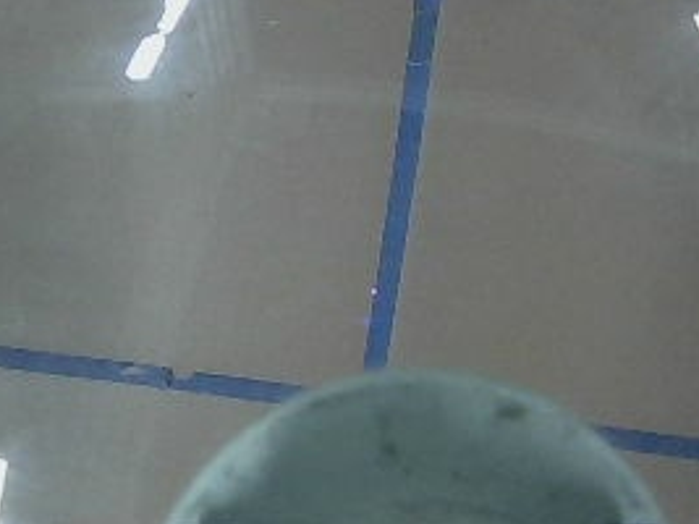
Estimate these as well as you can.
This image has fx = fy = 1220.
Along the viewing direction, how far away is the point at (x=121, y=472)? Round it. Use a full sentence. The point at (x=121, y=472) lies at roughly 20 inches from the camera.
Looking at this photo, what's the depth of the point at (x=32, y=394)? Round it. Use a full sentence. The point at (x=32, y=394) sits 20 inches from the camera.
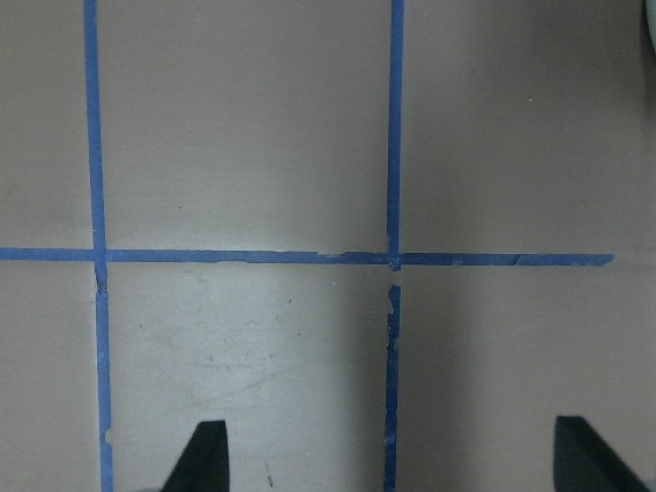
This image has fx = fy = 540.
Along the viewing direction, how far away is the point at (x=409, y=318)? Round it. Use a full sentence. The point at (x=409, y=318) lies at roughly 18 inches from the camera.
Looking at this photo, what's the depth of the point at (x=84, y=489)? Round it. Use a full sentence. The point at (x=84, y=489) sits 18 inches from the camera.
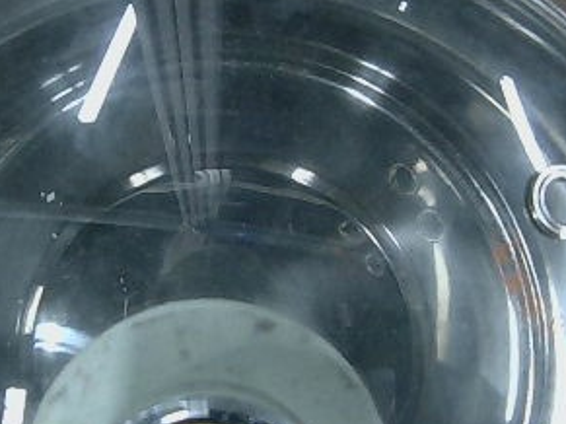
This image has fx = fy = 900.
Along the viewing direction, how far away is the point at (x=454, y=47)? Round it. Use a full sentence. The point at (x=454, y=47) lies at roughly 8 inches from the camera.
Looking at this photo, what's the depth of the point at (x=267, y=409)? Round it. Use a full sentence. The point at (x=267, y=409) sits 6 inches from the camera.
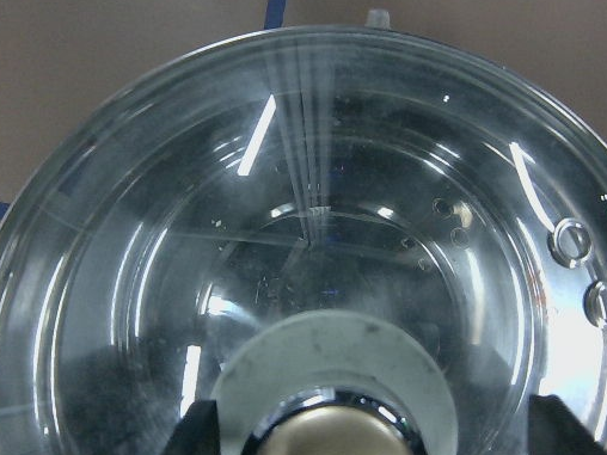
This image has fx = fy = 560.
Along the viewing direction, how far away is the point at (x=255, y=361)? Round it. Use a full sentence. The point at (x=255, y=361) lies at roughly 6 inches from the camera.
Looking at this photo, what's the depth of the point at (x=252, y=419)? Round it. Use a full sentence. The point at (x=252, y=419) sits 5 inches from the camera.
